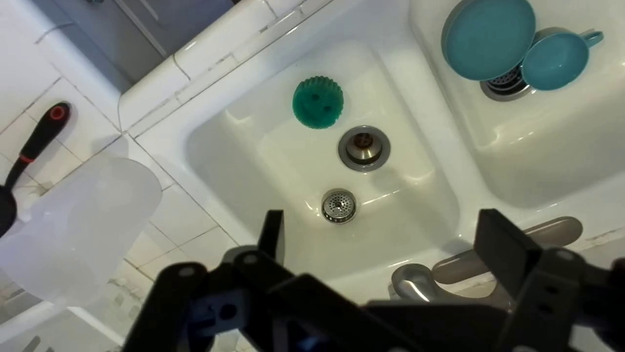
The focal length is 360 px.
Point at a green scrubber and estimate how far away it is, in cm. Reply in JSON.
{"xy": [319, 102], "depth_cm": 69.0}
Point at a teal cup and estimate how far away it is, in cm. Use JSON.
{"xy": [555, 60], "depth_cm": 61.9}
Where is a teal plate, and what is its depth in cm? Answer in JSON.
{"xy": [491, 38], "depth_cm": 61.0}
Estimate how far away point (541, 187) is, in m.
0.619
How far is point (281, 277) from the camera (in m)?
0.103
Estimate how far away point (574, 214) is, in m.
0.588
